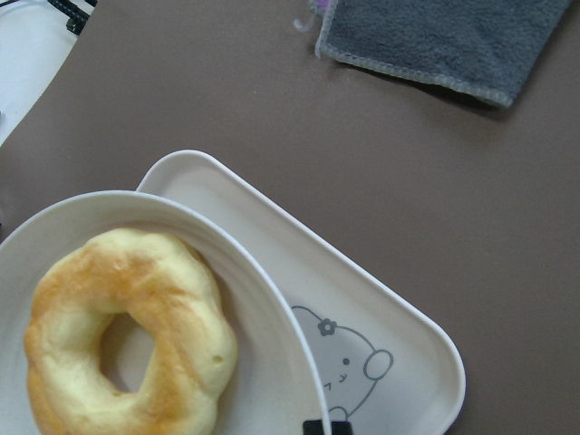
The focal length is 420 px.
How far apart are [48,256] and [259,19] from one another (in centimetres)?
19.1

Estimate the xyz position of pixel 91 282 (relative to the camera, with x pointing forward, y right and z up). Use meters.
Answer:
(0.207, -0.099, -0.033)

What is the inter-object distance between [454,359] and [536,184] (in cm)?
10.0

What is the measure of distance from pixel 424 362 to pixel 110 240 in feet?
0.578

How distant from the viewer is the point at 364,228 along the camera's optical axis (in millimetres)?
243

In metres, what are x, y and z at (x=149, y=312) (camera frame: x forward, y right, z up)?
(0.200, -0.067, -0.046)

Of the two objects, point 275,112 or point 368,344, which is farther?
point 275,112

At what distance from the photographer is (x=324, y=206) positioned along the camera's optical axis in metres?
0.251

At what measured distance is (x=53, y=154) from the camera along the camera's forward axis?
320mm

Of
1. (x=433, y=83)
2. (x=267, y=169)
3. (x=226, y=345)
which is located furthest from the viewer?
(x=267, y=169)

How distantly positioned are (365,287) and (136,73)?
8.59 inches

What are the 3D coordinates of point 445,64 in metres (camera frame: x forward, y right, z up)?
(0.223, 0.082, 0.081)

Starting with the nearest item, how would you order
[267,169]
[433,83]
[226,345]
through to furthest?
[226,345]
[433,83]
[267,169]

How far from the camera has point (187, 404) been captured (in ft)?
0.620

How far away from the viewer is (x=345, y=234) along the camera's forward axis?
0.807ft

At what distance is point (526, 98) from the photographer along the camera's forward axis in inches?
8.68

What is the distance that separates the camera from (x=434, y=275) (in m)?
0.230

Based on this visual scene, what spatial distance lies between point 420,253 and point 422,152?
0.056 metres

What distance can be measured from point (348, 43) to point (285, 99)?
0.049 m

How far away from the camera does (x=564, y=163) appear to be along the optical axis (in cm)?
21.4

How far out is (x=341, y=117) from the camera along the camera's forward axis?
0.822 feet

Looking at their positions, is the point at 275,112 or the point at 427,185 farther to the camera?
the point at 275,112

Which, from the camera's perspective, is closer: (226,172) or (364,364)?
(364,364)
